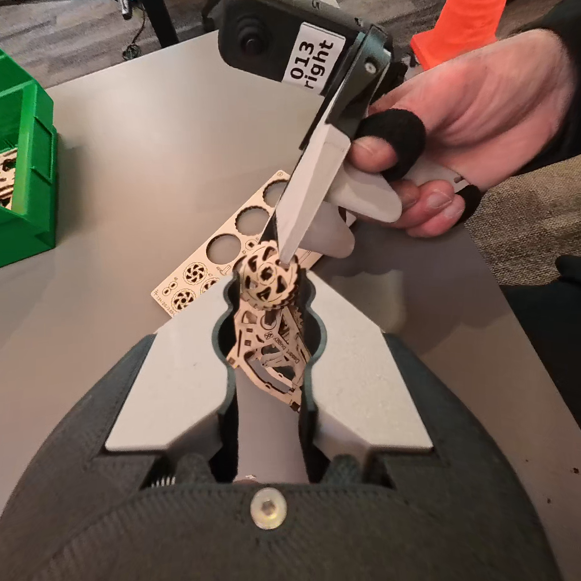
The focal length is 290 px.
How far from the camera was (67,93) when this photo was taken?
0.395 meters

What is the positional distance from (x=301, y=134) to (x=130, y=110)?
8.81 inches

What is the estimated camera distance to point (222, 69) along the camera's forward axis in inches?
14.58

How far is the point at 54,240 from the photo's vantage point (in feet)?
0.939

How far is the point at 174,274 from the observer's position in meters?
0.253

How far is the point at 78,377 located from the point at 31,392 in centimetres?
4.3

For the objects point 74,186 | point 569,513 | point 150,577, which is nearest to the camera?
point 150,577

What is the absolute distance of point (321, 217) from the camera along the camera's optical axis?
0.196 meters

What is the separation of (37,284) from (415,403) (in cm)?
34.1

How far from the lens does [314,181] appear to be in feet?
0.440

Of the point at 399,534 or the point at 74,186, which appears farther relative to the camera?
the point at 74,186

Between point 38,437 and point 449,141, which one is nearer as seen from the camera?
point 449,141

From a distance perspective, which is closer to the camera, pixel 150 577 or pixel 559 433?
pixel 150 577

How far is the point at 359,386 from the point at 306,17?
0.216m

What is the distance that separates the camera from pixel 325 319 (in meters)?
0.100

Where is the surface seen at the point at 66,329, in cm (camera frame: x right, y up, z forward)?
(-19.9, -3.5, 24.7)

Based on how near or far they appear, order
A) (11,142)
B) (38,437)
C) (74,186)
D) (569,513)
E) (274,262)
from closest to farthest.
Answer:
(274,262) < (569,513) < (38,437) < (74,186) < (11,142)

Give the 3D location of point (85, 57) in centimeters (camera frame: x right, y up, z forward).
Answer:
(-123.6, 139.8, 176.0)

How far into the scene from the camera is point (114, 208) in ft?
0.978

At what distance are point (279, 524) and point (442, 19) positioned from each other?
172.5 centimetres

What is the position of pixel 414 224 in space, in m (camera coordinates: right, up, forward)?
(0.083, 0.044, 0.208)

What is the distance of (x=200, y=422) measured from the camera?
0.064 meters

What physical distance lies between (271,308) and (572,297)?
0.840 feet
